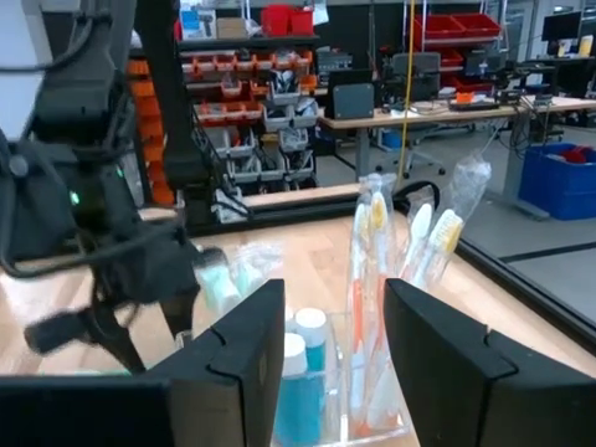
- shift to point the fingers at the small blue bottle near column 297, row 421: Left: 0.4 in and down: 7.3 in.
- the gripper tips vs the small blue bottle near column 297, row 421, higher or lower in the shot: Higher.
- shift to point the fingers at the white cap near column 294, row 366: Left: 0.5 in and down: 5.2 in.
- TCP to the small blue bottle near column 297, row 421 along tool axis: 5.2 in.
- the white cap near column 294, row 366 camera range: 10.9 in.
